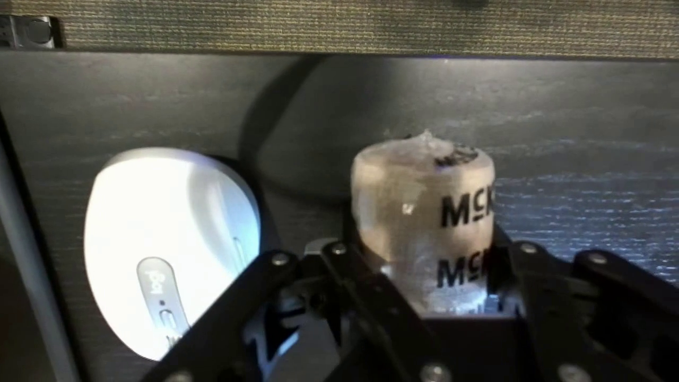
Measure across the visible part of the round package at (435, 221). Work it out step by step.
Actual size: about 4.8 cm
Opposite edges: (354, 220), (494, 223)
Size in the image = sqrt((494 - 354)^2 + (223 - 220)^2) = 140 px
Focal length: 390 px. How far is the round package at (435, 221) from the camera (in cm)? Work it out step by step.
Depth = focal length * actual size / size in the image = 390 * 4.8 / 140 = 13.4 cm
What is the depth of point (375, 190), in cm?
12.9
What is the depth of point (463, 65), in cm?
15.4
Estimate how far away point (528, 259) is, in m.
0.120
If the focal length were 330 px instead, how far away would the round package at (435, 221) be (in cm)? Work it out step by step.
Depth = focal length * actual size / size in the image = 330 * 4.8 / 140 = 11.3 cm
